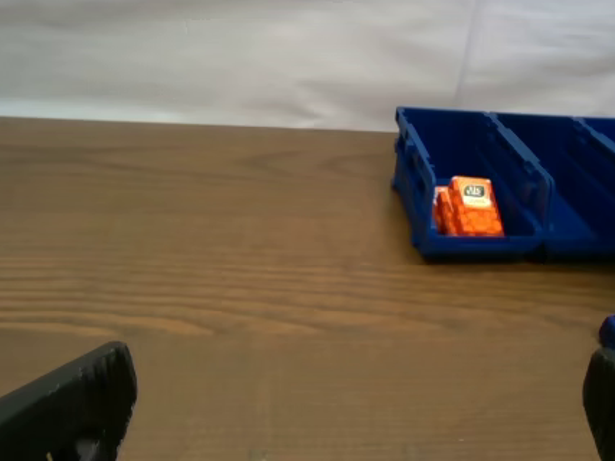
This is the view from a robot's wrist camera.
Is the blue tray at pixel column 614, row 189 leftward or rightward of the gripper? Right
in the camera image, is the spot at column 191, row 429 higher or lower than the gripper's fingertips Lower
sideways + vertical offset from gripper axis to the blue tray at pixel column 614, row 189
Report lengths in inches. 8.8 inches right, then 4.2 inches down
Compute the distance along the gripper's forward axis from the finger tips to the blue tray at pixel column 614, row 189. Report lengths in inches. Roughly 13.2 inches
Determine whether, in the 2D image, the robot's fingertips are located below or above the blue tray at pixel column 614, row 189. Below
